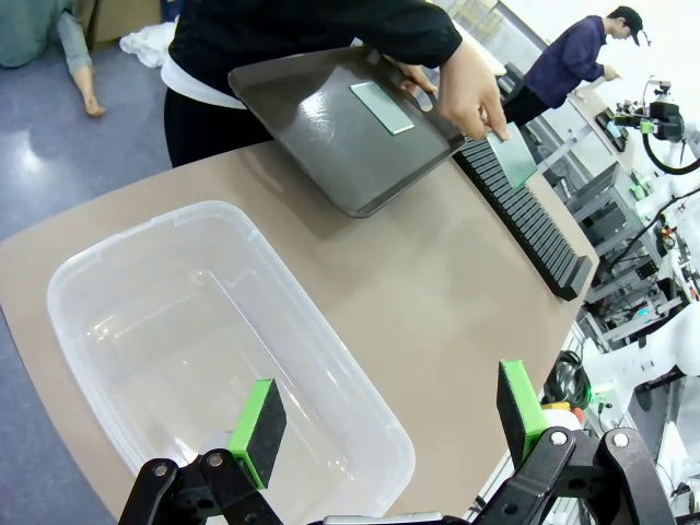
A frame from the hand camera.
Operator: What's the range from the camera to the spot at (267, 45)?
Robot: approximately 576 mm
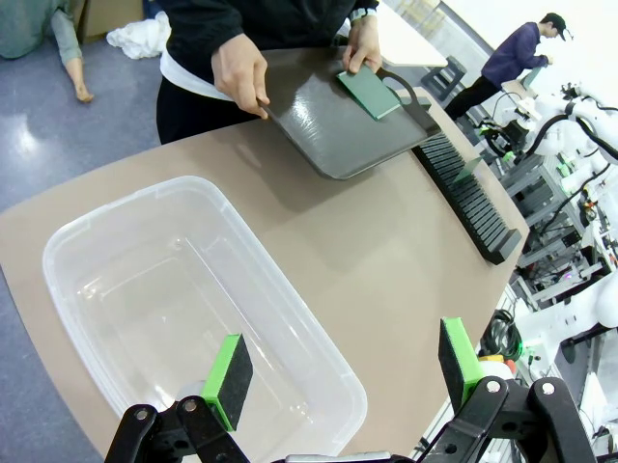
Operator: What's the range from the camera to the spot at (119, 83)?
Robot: approximately 1429 mm
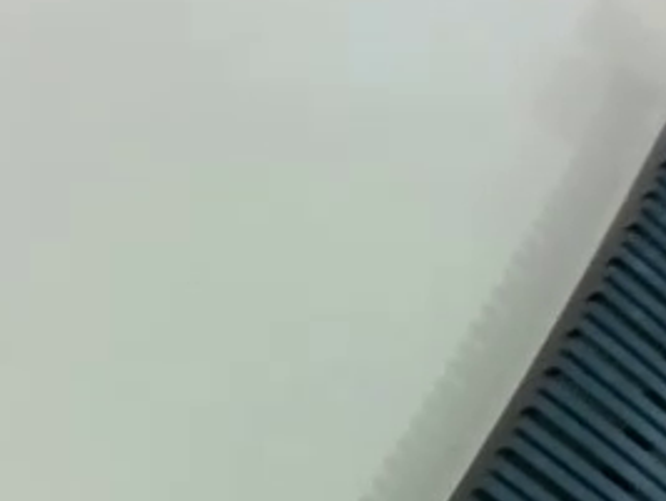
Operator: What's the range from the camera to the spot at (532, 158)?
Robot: approximately 330 mm
